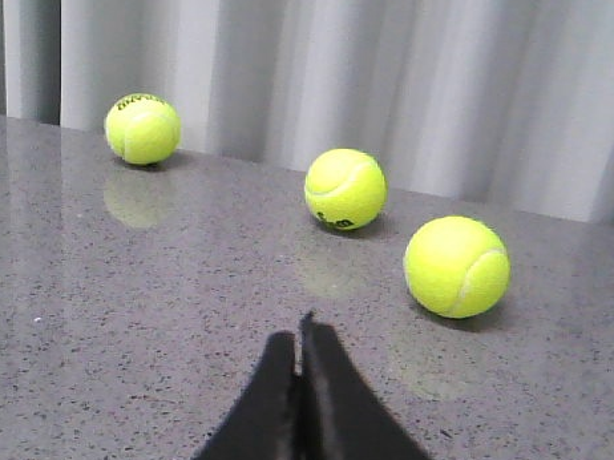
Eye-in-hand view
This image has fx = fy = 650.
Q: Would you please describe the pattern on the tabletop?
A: It has a fine, speckled pattern, rather like granite.
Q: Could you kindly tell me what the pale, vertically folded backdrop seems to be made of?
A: It seems to be made of fabric, hanging in soft folds.
Q: Tell me how far into the scene the curtain near (402, 27) sits, measured from the camera.
A: Close to 63.7 cm.
Q: the depth at point (585, 309)?
A: Roughly 48.5 cm from the viewpoint.
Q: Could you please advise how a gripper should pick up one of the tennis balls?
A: Grasp around its middle, squeezing gently.
